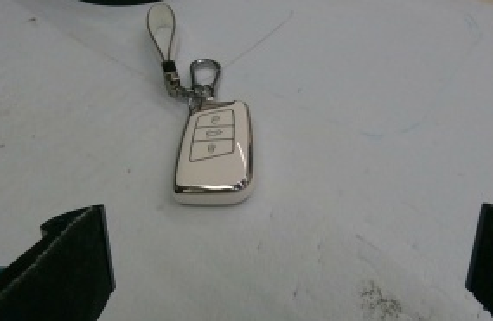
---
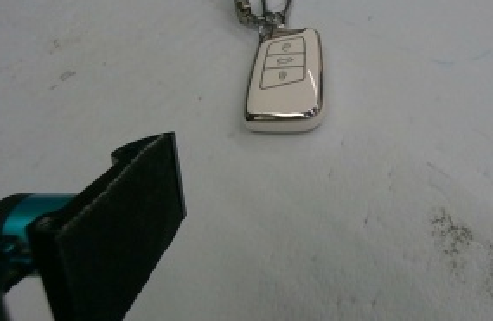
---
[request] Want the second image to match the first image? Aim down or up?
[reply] up
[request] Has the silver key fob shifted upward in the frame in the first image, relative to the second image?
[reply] no
